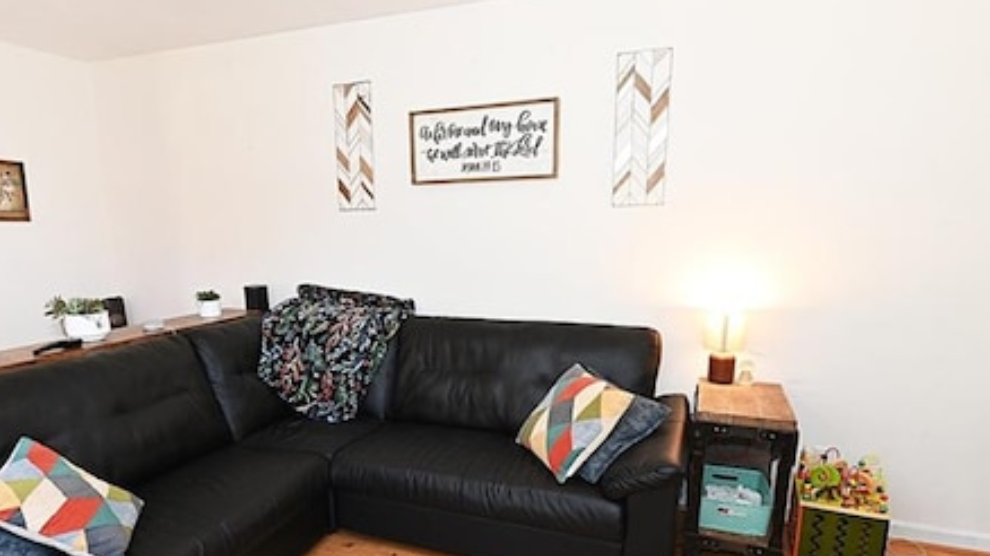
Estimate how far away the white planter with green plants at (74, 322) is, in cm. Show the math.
Endpoints: (44, 313), (110, 316)
Actual size: about 31.6 cm
Size in pixels = sqrt((110 - 44)^2 + (316 - 313)^2) = 66 px
Focal length: about 610 px
Distance from the camera = focal length * actual size / size in pixels = 610 * 31.6 / 66 = 292.1 cm
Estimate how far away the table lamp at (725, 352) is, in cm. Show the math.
Endpoints: (731, 311), (719, 385)
Actual size: about 32.7 cm
Size in pixels = sqrt((731 - 719)^2 + (385 - 311)^2) = 75 px
Distance from the camera = focal length * actual size / size in pixels = 610 * 32.7 / 75 = 266.0 cm
